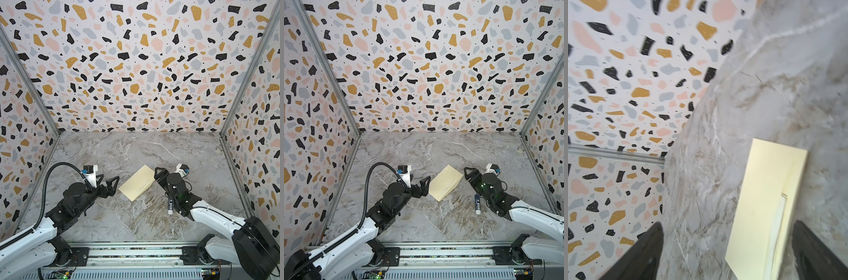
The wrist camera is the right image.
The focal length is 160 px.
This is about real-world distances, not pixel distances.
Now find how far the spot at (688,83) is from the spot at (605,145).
Roughly 48.4 cm in a straight line.

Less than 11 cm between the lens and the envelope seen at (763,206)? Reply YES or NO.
NO

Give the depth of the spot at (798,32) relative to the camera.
Somewhere near 25.2 cm.

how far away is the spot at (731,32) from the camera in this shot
It's roughly 44.9 cm from the lens.

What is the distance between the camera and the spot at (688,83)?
Close to 57.5 cm.

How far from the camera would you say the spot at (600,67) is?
51.0 cm.

